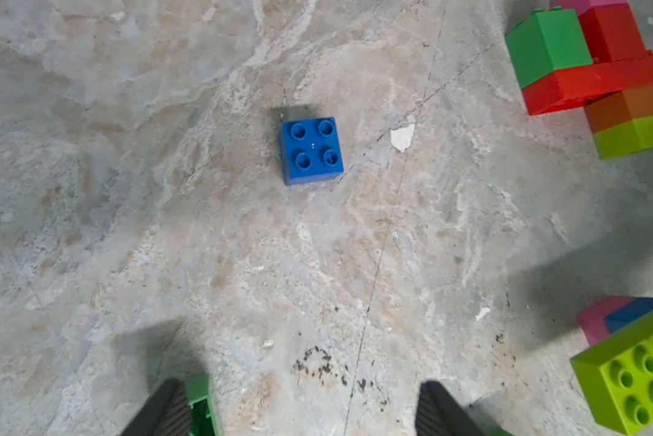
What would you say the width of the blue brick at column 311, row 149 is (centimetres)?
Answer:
3.4 centimetres
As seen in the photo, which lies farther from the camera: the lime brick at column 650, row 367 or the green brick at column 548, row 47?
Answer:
the green brick
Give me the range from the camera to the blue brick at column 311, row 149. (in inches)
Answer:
9.3 inches
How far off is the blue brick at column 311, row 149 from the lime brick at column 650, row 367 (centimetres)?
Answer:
20.3 centimetres
